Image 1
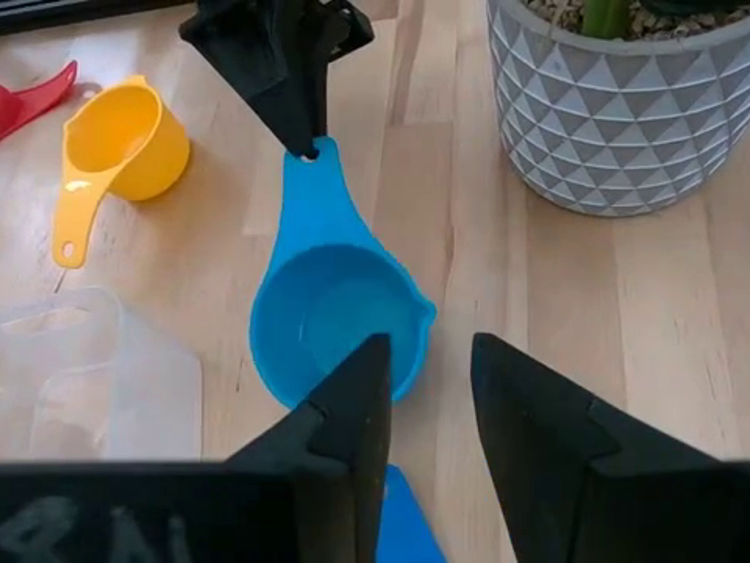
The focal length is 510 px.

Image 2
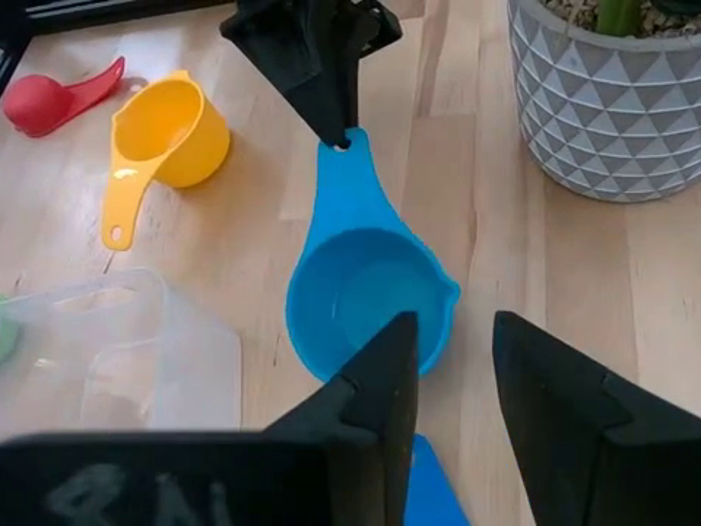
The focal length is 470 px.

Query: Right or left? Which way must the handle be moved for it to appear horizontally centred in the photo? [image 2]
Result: Right
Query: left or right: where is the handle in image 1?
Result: Left
